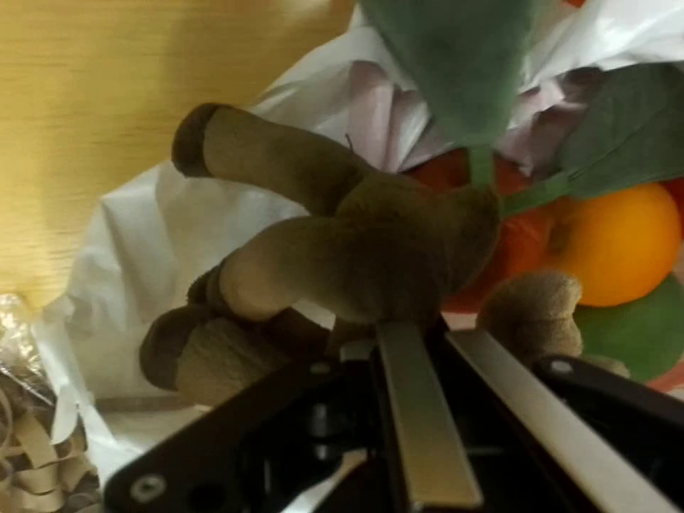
closer one? pixel 34,455 / pixel 279,62
pixel 279,62
depth from camera for pixel 30,372
In meters, please.
0.294
Identify the one closer to the camera: pixel 598,254 or pixel 68,244.
pixel 598,254
Is pixel 23,136 nearer the camera than pixel 78,482, or is it the reverse?
pixel 23,136
How far would I have to move to get from pixel 598,254 to pixel 68,244 in a straight line? In meters, please.
0.260
